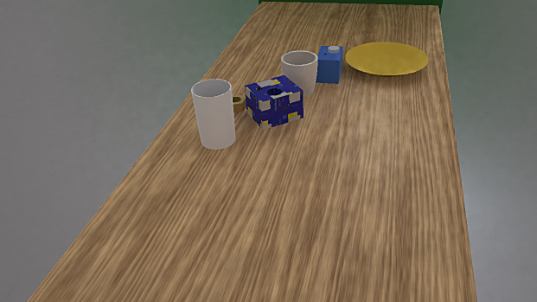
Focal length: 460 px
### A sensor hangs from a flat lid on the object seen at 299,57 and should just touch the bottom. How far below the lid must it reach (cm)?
7

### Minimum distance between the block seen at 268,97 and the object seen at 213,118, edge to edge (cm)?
5

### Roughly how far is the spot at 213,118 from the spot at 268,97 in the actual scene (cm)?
12

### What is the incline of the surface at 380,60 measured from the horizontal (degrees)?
0

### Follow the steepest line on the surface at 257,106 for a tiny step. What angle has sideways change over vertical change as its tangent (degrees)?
1

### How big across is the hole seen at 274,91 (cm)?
3

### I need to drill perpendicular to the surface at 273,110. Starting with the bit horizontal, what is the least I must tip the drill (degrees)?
0

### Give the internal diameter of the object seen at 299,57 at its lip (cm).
7

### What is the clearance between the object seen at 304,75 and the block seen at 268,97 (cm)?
2

